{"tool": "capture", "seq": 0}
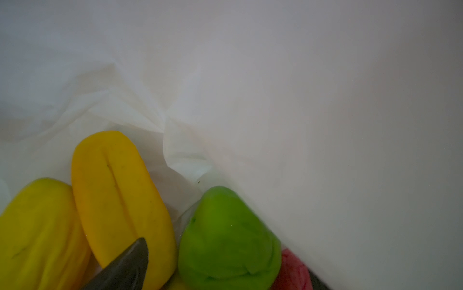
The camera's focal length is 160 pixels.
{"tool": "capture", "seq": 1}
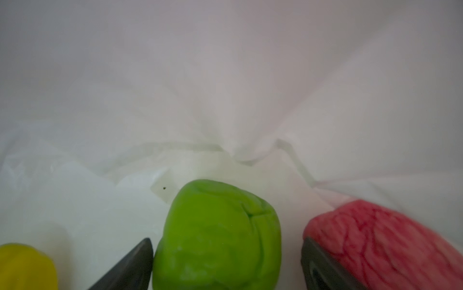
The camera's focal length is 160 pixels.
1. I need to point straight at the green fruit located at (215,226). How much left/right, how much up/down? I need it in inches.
Left by 0.2 inches, up by 0.8 inches.
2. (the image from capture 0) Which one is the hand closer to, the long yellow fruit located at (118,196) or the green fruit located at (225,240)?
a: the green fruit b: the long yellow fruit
a
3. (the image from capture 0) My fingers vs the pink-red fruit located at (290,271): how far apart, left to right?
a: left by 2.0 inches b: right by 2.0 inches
b
